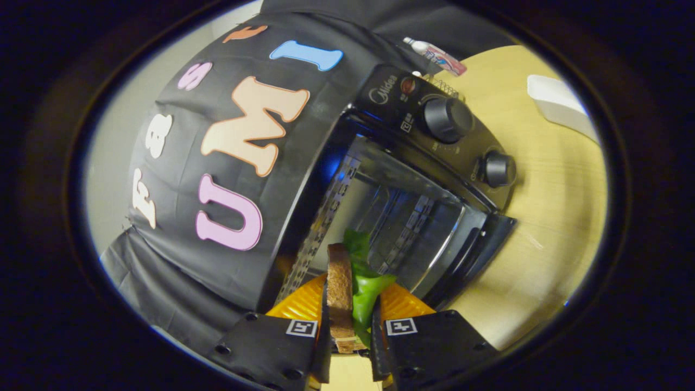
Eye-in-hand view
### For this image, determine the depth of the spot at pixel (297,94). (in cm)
47.8

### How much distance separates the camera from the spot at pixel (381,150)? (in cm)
11.2

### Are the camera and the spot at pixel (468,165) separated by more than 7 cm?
Yes.

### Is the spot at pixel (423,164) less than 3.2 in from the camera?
No.

